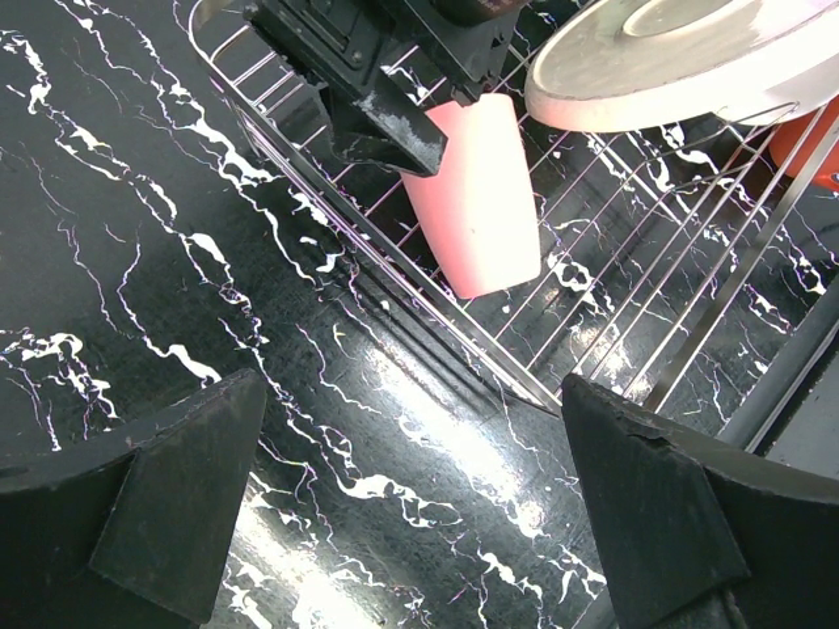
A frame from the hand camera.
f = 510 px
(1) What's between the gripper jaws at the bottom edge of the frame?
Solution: Nothing, they're empty.
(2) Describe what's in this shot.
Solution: A wire rack with a pink cup and a pale plate sits on a black surface with white marble veining, with a black robot gripper at the cup and two dark jaws at the bottom of the view.
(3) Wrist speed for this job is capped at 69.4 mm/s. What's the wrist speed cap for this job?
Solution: The wrist speed is capped at 69.4 mm/s.
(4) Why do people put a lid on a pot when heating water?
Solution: The lid traps heat and steam, so the water boils sooner.
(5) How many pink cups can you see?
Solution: There is one pink cup.
(6) Does the rack at 629,290 lie on the left-hand or right-hand side of the gripper?
Solution: right
(7) Forward distance along the approach axis, fingertips to the tumbler at 479,197 (cm)? Round it.
Solution: 15
(8) How far is it, along the gripper's heading, from the fingertips to the pale plate at 695,59 (cm)? Round it.
Solution: 16
(9) Along the line the hand is pointing, how far ahead of the fingertips does the rack at 629,290 lie (cm)? Round it.
Solution: 20
